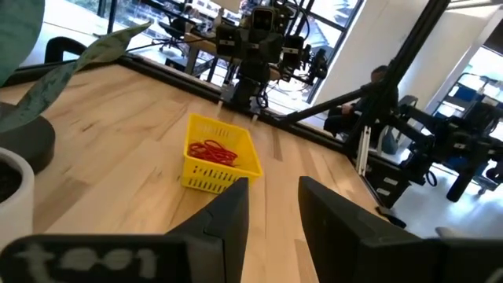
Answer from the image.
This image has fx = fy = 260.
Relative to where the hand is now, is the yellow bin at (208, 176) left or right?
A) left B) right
A)
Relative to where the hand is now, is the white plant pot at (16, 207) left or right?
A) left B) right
A)
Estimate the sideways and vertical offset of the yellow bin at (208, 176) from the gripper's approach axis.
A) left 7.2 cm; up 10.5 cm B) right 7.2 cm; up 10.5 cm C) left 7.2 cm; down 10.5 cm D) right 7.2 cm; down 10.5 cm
C)
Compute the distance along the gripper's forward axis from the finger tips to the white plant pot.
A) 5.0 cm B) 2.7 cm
A)
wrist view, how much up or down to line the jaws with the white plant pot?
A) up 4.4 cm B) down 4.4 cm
B)
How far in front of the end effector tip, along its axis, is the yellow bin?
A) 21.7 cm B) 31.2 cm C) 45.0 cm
A)
